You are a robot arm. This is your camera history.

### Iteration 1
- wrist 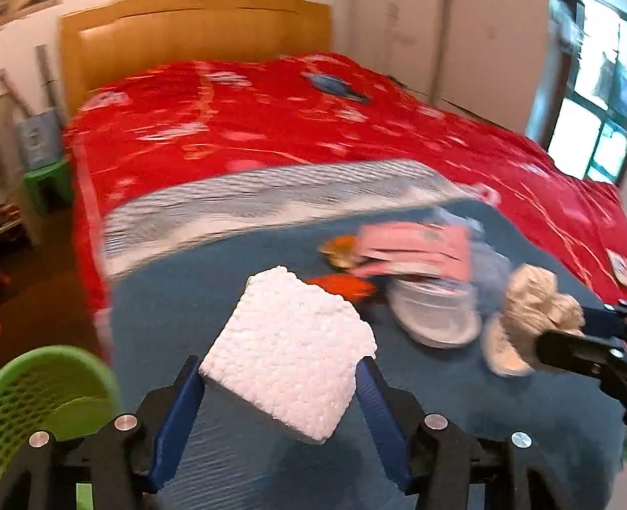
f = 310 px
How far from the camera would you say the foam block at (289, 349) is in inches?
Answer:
about 5 inches
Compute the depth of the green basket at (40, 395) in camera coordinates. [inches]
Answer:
about 12 inches

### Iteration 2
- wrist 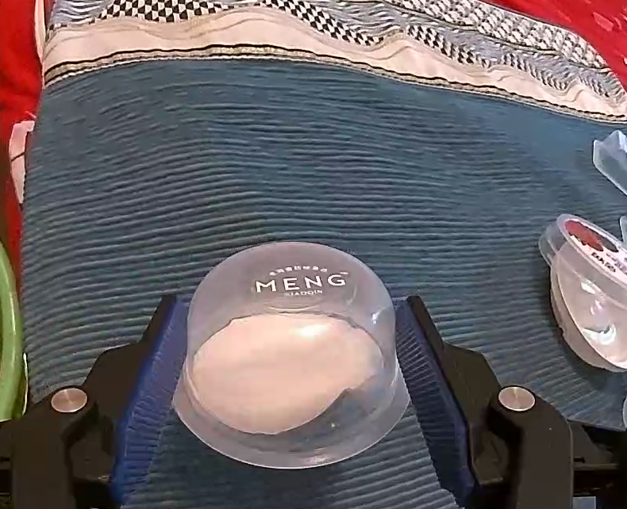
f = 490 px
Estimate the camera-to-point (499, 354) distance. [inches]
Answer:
about 9 inches
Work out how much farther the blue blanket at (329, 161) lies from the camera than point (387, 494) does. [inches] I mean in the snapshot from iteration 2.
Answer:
about 3 inches

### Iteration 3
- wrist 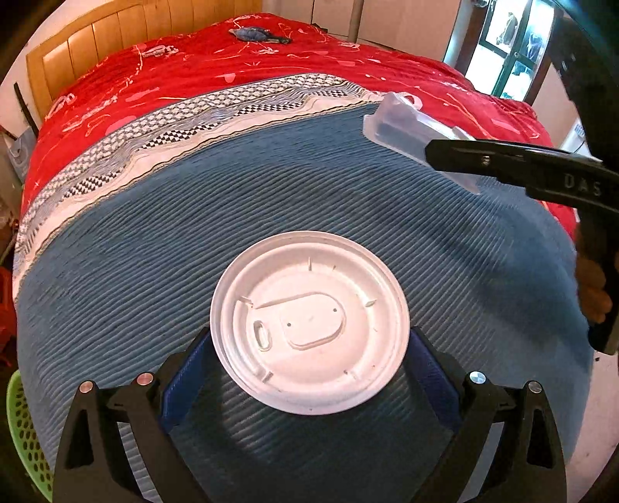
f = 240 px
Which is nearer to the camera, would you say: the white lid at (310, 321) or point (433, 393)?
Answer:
point (433, 393)
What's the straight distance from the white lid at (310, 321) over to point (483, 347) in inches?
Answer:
about 4 inches
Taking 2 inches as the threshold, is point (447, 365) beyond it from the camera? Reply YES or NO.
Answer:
YES
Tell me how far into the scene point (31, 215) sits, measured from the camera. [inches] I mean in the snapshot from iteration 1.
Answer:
about 42 inches
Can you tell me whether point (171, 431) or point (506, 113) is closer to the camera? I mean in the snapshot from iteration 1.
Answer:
point (171, 431)

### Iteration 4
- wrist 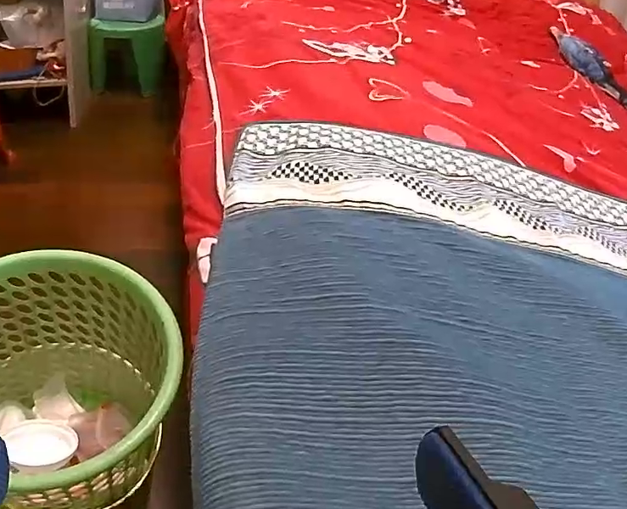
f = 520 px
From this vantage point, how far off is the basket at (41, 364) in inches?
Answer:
about 22 inches
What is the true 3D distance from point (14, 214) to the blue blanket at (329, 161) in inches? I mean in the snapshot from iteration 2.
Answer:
about 7 inches
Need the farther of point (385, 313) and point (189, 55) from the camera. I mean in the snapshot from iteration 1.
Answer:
point (189, 55)
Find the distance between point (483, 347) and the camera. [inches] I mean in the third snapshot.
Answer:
about 4 inches
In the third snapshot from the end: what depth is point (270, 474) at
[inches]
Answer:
about 7 inches
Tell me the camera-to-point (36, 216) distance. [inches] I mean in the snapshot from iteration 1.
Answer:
about 43 inches
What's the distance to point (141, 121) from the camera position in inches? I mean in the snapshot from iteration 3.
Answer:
about 9 inches
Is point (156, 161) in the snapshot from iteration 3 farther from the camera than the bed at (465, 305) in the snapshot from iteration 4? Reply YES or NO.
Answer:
NO
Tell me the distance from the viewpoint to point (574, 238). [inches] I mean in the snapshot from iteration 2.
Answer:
about 10 inches
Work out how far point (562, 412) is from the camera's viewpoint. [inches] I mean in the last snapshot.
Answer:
about 13 inches
